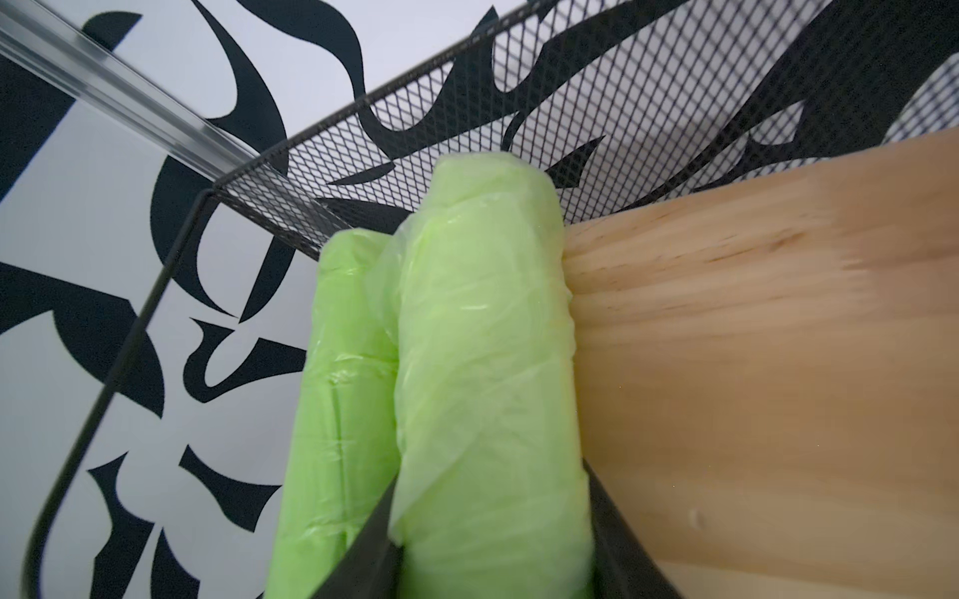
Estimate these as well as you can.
In the end effector's own frame, reaching the green roll at (483, 338) takes a move of 0.1cm to the left, 4.2cm up and 0.3cm forward.
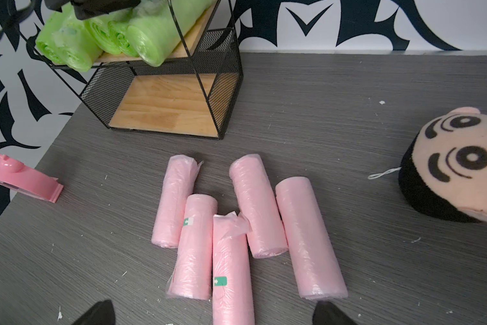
In the end effector's own frame, reaching the plush doll takes a move of 23.4cm to the right, 1.5cm up and 12.6cm forward.
